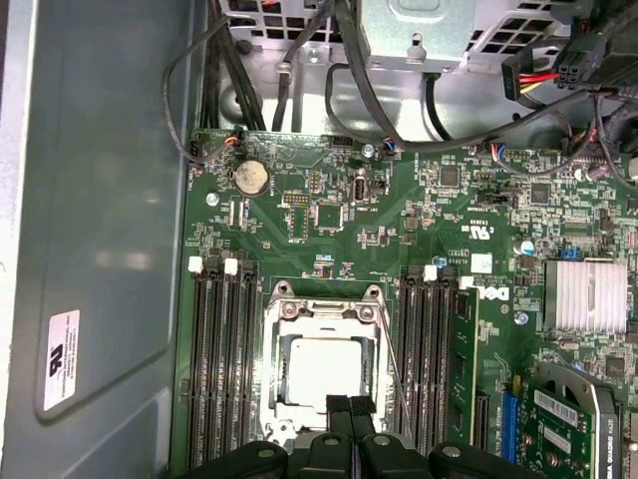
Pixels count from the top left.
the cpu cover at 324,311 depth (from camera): 9 inches
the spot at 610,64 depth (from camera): 7 inches
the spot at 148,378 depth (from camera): 8 inches
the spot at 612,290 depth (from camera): 9 inches
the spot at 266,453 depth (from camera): 4 inches
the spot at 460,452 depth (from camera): 4 inches
